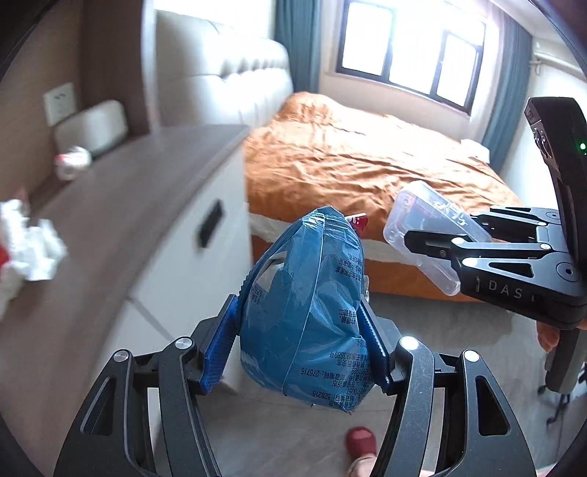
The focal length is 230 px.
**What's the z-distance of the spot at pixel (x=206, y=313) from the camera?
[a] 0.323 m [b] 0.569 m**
[a]

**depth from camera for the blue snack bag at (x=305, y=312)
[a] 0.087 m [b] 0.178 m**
[a]

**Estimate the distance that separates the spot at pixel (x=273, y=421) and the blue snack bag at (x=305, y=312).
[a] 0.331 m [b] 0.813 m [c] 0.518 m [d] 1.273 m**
[b]

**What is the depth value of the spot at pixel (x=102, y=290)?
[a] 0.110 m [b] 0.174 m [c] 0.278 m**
[a]

